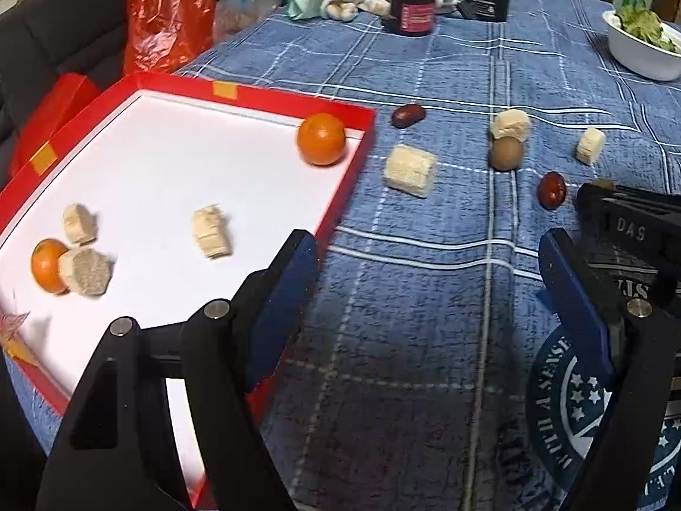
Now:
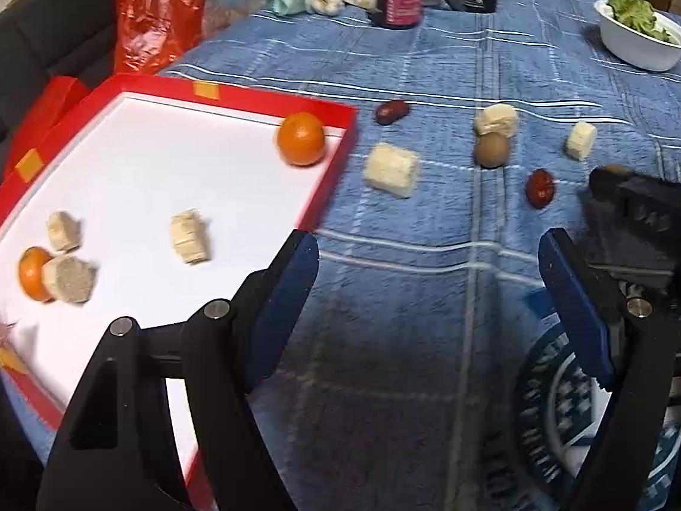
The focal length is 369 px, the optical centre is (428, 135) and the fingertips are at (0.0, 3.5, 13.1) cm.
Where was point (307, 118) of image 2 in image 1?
[326, 120]
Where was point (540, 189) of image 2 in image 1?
[551, 191]
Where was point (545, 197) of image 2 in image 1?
[557, 198]
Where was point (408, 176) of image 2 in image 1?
[426, 177]
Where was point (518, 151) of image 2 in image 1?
[531, 155]
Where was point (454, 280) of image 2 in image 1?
[471, 276]
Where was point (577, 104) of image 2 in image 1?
[586, 111]
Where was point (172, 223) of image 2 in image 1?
[195, 218]
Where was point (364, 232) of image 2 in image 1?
[383, 230]
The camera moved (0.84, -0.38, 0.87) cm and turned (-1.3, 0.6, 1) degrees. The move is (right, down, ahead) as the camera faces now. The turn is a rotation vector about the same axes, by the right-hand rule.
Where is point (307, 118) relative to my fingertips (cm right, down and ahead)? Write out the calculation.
In image 1: (326, 120)
Lens distortion: too large to triangulate
Estimated depth ≈ 22.5 cm
Right of the camera ≈ -7.7 cm
Down from the camera ≈ -1.0 cm
Offset = (right, down, depth) − fingertips = (-7.7, -1.0, 22.5) − (0.0, 3.5, 13.1) = (-7.7, -4.5, 9.4) cm
Between the fingers? no
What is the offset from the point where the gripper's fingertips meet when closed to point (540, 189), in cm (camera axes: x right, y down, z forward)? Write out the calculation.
In image 1: (551, 191)
Lens distortion: small
Corrected for the turn = (551, 191) rotated by (1.3, -0.6, -1) degrees = (547, 180)
Disparity in y = 180 − 189 = -9 px, too small to triangulate
Estimated depth ≈ 22.1 cm
Right of the camera ≈ 7.0 cm
Down from the camera ≈ 3.4 cm
Offset = (right, down, depth) − fingertips = (7.0, 3.4, 22.1) − (0.0, 3.5, 13.1) = (7.0, -0.1, 9.0) cm
Between the fingers? no
